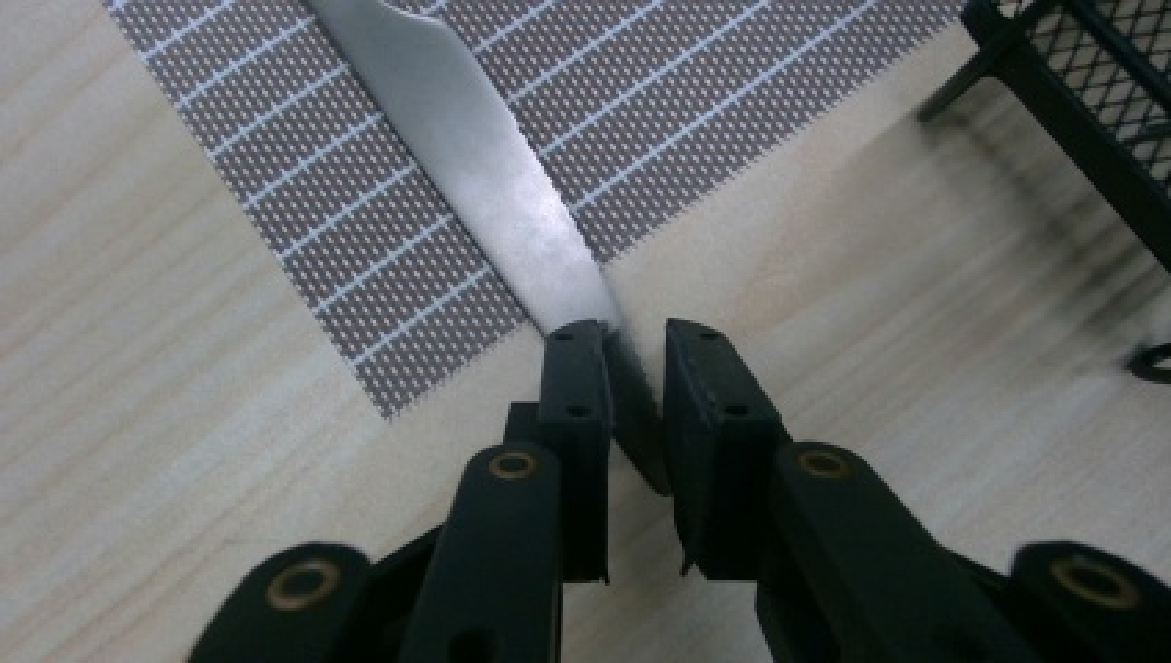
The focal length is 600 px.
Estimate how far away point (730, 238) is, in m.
0.116
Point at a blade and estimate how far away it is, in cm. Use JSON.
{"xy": [481, 167], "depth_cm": 10.5}
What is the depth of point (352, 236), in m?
0.115
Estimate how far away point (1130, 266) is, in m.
0.115
